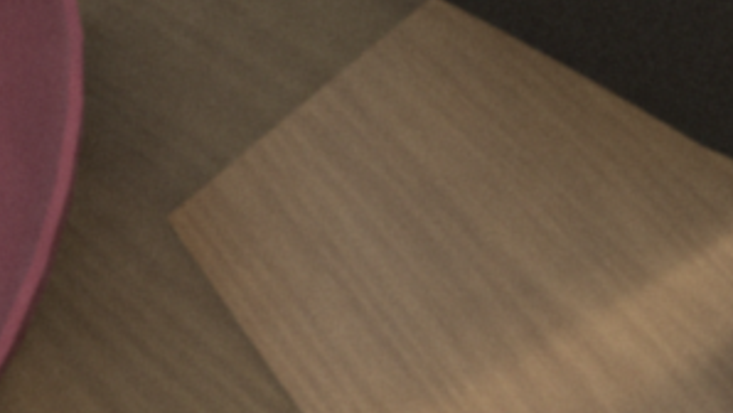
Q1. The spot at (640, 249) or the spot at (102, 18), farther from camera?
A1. the spot at (102, 18)

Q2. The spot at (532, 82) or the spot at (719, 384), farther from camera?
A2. the spot at (532, 82)

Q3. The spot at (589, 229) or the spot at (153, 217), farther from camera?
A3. the spot at (153, 217)

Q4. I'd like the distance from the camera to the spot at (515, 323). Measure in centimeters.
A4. 14.6 centimetres

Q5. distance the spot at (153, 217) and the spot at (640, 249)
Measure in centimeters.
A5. 10.2 centimetres

